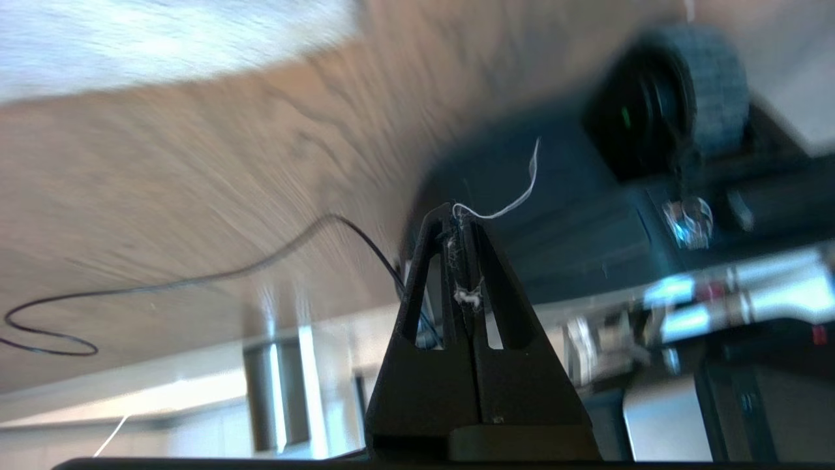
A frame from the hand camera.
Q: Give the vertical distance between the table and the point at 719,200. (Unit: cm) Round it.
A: Around 20 centimeters
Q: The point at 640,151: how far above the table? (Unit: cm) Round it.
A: Around 13 centimeters
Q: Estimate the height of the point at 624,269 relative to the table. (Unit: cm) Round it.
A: Around 24 centimeters
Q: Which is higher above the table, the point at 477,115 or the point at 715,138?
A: The point at 715,138
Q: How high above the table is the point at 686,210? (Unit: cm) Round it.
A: Around 21 centimeters
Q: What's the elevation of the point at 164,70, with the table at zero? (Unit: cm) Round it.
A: Around 3 centimeters
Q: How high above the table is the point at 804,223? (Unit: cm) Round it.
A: Around 23 centimeters
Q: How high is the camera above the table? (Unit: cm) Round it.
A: Around 30 centimeters
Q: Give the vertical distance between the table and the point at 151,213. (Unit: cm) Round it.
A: Around 0 centimeters
